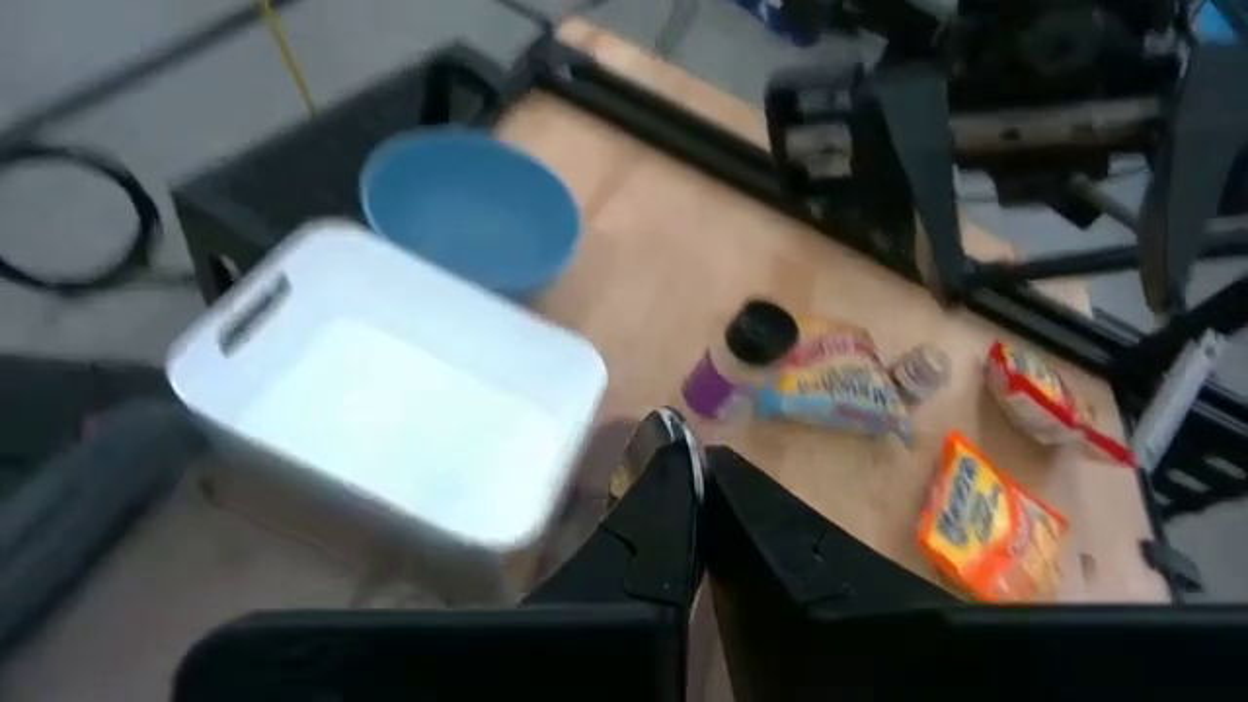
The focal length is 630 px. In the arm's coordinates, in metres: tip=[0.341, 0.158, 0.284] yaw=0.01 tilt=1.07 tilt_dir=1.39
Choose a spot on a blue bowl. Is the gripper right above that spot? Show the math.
Blue bowl: at (468, 207)
Where the gripper would land: below the picture
Error right in the picture ~ -0.061 m
Error up in the picture ~ 0.342 m
Picture right, in the arm's axes = (cos(yaw), sin(yaw)) = (cos(0.01), sin(0.01)) = (1.000, 0.010)
Picture up, in the arm's axes = (-sin(yaw), cos(yaw)) = (-0.010, 1.000)
Move = error right * picture right + error up * picture up = -0.061 * (1.000, 0.010) + 0.342 * (-0.010, 1.000) = (-0.064, 0.341) m
Goal = tip + move = (0.341, 0.158) + (-0.064, 0.341) = (0.277, 0.499) m
Distance to move = sqrt((-0.064)**2 + 0.341**2) = 0.347 m
Lined up (within 0.02 m)? 0.347 >= 0.02, so no
